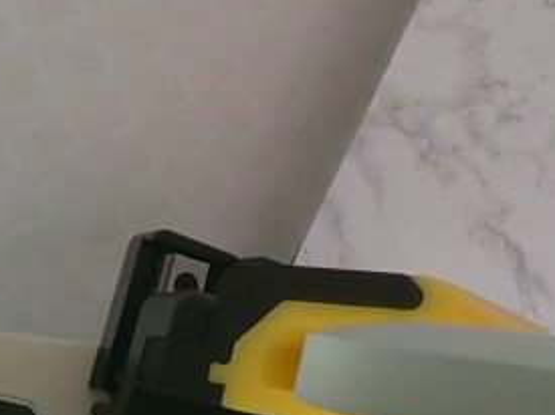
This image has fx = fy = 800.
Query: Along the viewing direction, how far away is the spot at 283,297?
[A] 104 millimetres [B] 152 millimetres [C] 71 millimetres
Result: B
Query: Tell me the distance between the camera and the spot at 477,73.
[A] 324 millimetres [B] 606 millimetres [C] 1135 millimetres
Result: B
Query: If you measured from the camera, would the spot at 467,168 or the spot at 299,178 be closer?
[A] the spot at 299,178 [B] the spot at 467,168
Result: B
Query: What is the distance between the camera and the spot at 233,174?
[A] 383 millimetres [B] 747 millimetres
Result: B
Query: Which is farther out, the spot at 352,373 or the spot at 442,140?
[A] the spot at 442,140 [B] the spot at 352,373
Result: A
